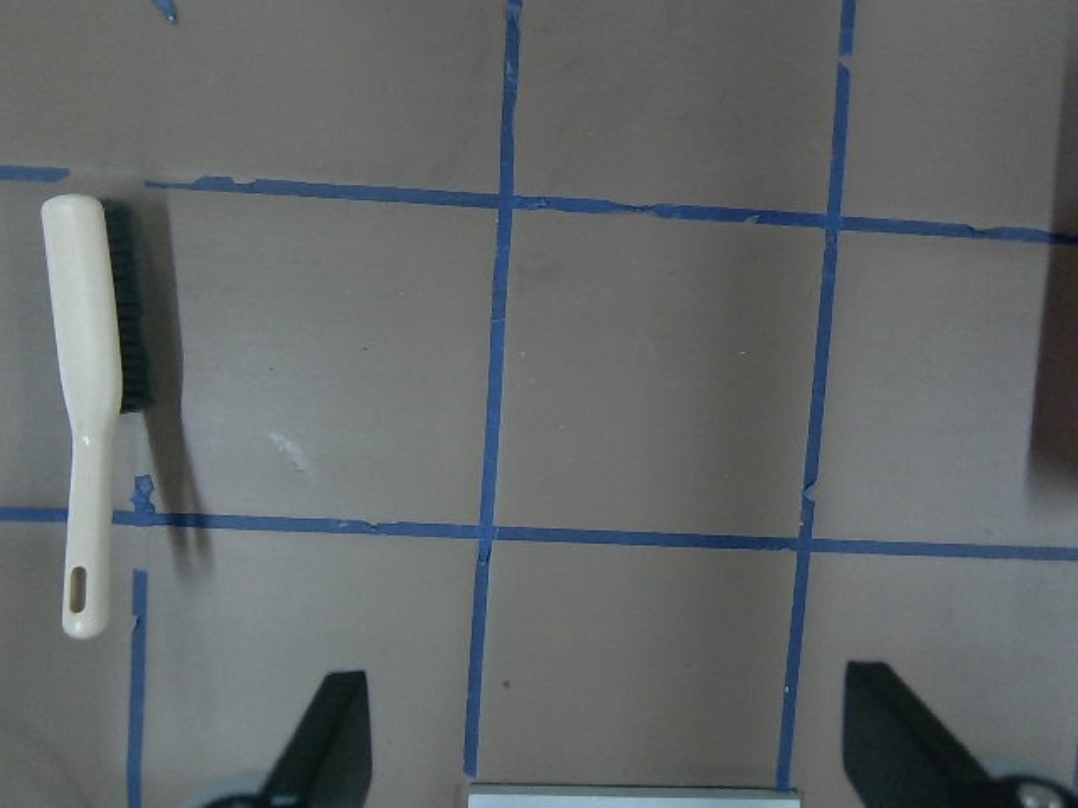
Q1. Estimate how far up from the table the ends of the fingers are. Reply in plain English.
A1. The fingertips are 38.3 cm off the table.

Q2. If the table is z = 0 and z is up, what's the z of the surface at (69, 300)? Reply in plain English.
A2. Measured up from the table, the surface at (69, 300) is at 4.2 cm.

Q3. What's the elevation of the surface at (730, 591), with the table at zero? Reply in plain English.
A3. Measured up from the table, the surface at (730, 591) is at 0.0 cm.

